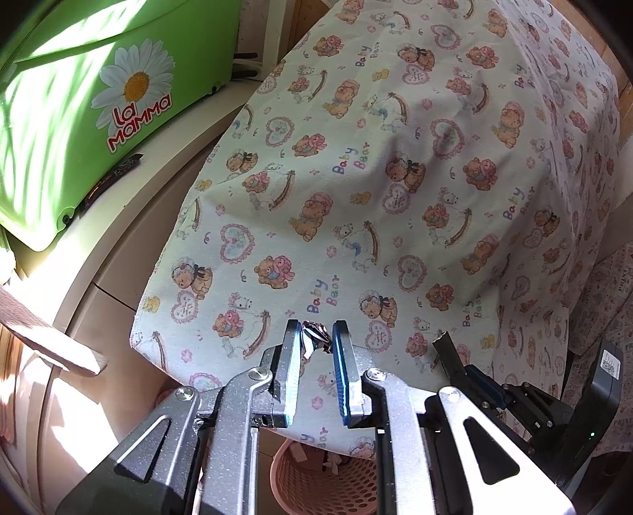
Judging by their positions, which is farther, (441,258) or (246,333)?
(441,258)

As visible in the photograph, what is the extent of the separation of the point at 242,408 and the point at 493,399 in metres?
0.196

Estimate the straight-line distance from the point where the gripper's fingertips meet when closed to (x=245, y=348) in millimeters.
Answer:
79

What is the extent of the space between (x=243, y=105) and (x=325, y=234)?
0.825 feet

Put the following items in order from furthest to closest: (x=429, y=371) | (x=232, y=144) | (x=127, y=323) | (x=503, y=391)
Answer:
1. (x=127, y=323)
2. (x=232, y=144)
3. (x=429, y=371)
4. (x=503, y=391)

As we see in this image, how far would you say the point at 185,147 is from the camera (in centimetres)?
23.8

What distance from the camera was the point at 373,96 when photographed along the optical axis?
17.7cm

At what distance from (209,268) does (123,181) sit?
6.29 inches

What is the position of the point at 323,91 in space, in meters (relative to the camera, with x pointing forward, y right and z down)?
(0.202, 0.009, -0.175)

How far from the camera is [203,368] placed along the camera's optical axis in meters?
0.165

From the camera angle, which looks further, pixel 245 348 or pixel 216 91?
pixel 216 91

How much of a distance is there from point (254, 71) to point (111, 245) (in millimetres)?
359

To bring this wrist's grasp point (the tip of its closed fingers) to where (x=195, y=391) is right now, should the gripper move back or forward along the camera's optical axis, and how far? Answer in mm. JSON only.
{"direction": "back", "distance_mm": 62}

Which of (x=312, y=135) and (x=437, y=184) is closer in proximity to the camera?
(x=437, y=184)

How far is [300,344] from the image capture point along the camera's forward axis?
4.30 inches

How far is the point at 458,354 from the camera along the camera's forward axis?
188mm

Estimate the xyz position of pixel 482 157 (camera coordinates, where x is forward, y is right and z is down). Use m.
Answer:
(0.160, 0.146, -0.092)

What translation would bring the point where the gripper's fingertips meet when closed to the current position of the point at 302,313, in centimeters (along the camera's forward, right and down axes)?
(7.1, -1.1, 0.6)

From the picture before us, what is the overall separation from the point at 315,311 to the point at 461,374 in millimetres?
144

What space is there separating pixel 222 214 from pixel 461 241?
8.86 inches

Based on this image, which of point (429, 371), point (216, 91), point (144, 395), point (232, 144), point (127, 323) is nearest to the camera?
point (429, 371)

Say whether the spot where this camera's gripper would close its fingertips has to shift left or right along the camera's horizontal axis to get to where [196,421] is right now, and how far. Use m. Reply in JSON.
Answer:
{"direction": "left", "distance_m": 0.038}

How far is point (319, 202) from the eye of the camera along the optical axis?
20.4cm

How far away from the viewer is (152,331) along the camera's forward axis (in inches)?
6.57

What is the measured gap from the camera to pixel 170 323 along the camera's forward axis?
17.4cm

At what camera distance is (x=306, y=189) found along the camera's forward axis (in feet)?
0.644

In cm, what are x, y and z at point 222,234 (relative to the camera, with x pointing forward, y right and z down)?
(20.7, -8.4, -2.7)
